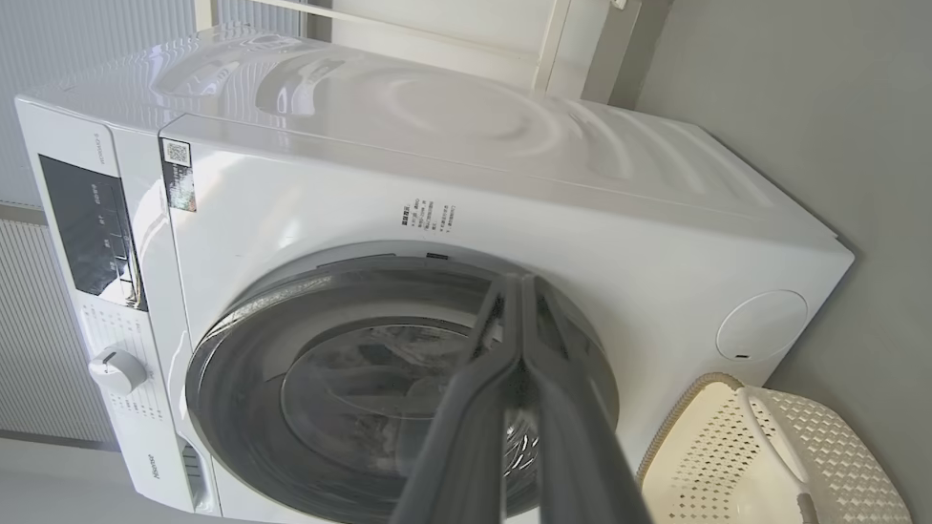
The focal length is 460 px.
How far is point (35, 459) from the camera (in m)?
1.662
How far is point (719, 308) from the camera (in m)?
0.477
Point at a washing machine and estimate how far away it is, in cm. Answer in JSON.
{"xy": [301, 187], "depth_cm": 39.0}
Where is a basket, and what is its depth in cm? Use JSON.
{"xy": [763, 481], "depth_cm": 56.2}
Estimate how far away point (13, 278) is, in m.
1.422
